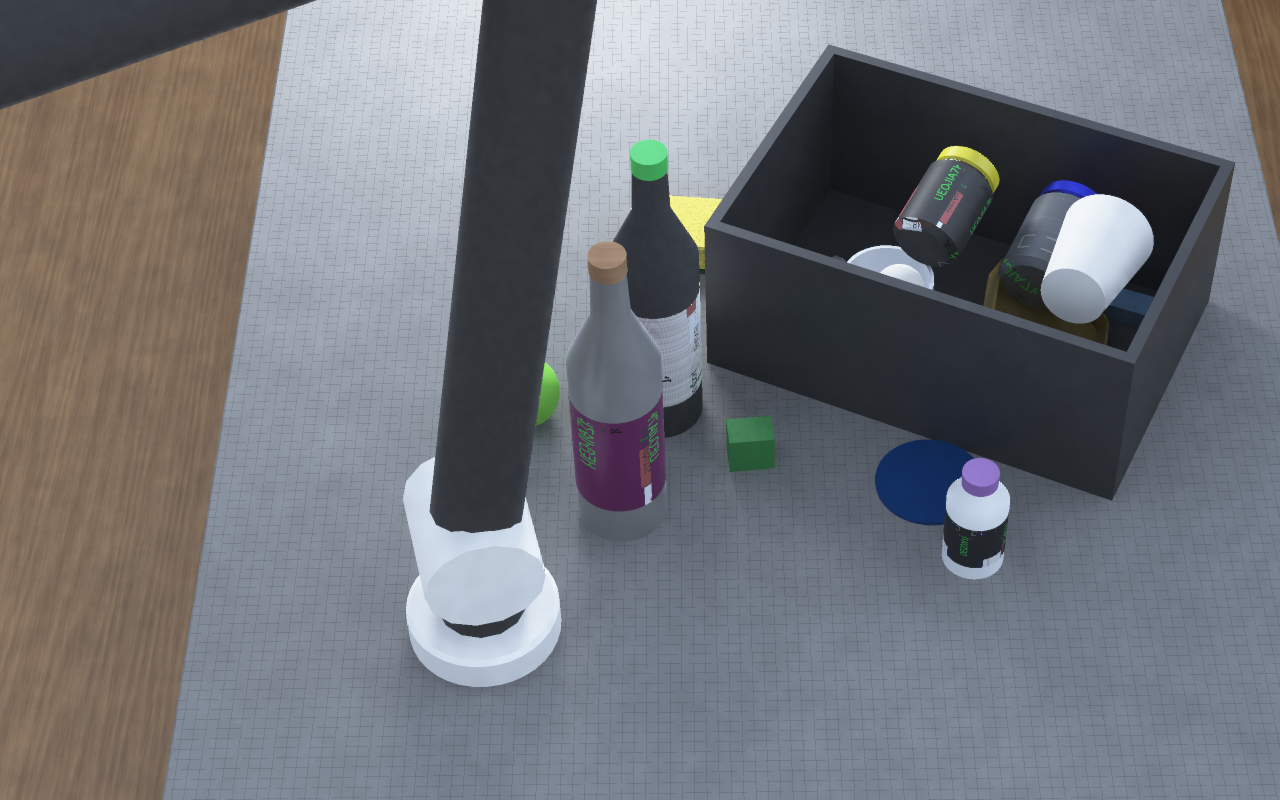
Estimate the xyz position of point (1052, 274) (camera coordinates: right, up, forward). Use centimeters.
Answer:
(33.8, 10.3, 205.0)

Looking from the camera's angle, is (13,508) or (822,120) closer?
(822,120)

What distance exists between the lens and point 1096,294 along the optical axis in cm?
204.2

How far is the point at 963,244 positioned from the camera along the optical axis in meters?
2.13

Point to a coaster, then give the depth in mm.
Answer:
(919, 479), 2135 mm

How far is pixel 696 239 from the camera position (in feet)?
7.54

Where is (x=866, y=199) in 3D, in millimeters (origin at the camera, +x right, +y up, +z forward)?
(214, 190, 2368)

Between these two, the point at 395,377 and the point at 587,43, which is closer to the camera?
the point at 587,43

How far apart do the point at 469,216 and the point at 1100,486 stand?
682mm

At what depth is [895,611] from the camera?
2046 millimetres

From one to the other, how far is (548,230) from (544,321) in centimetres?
9.4

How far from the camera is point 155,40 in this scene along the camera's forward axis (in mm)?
1506

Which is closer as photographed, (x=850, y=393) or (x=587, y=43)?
(x=587, y=43)

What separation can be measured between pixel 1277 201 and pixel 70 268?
1611 millimetres

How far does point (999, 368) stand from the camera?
2067 mm

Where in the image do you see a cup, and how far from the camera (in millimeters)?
(1095, 257), 2047 millimeters

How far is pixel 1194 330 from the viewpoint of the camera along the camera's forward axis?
2245mm

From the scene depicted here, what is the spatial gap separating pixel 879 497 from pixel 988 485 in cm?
15.2

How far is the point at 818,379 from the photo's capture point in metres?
2.18
